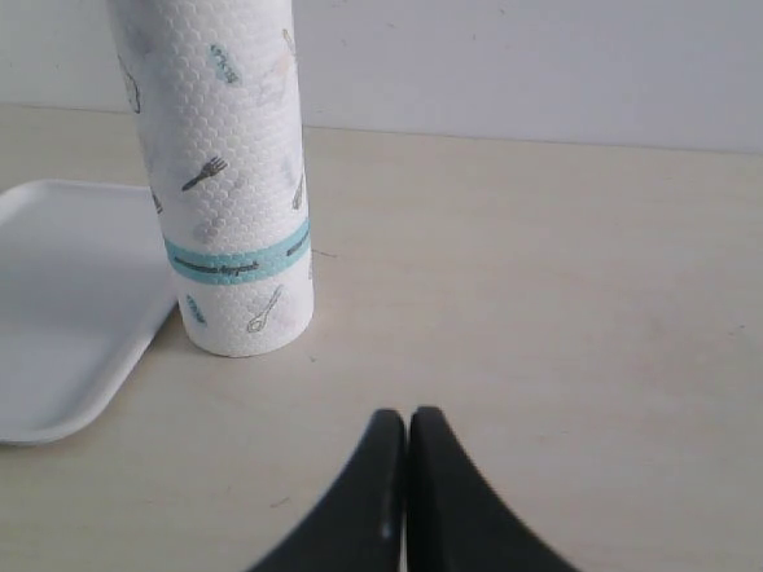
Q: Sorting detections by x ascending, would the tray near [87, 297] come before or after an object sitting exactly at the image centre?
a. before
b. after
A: a.
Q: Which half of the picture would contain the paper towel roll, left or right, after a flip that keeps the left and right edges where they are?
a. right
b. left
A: b.
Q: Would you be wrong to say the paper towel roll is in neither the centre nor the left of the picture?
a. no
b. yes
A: b.
